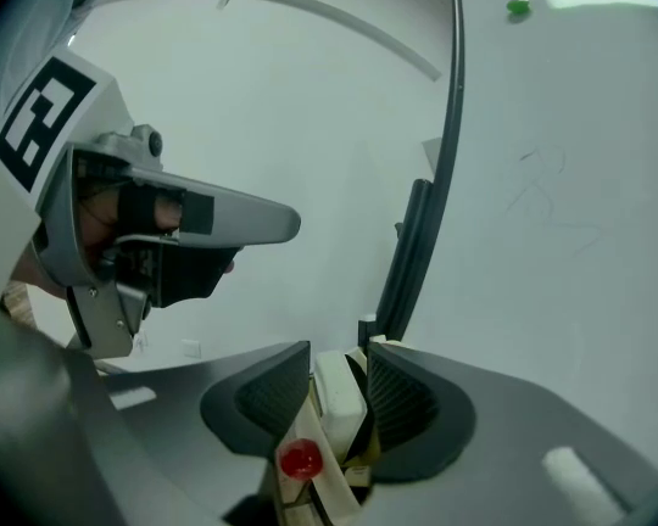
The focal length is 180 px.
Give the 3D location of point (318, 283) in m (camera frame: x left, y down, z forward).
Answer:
(0.046, 0.088, 0.800)

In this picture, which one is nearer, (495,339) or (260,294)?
(495,339)

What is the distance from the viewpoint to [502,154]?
0.301ft

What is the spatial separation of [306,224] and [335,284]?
0.295 metres

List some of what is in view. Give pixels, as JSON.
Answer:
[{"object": "red marker cap", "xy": [300, 460]}, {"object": "eraser", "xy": [336, 402]}]

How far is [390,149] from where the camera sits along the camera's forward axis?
0.742 meters

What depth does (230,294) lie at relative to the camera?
0.703 meters

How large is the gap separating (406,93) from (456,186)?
3.341 ft

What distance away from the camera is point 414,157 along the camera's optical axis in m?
0.786

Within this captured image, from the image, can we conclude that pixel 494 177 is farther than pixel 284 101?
No

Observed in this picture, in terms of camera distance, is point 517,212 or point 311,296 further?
point 311,296

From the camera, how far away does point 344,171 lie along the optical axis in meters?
0.713

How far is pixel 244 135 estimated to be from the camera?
1.897ft

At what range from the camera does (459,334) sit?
12.0 cm

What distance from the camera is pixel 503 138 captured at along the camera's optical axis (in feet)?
0.290

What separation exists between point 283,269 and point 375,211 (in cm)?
48.0

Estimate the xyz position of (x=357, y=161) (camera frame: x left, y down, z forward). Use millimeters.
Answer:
(-117, -438, 718)

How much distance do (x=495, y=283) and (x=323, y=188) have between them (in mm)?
702
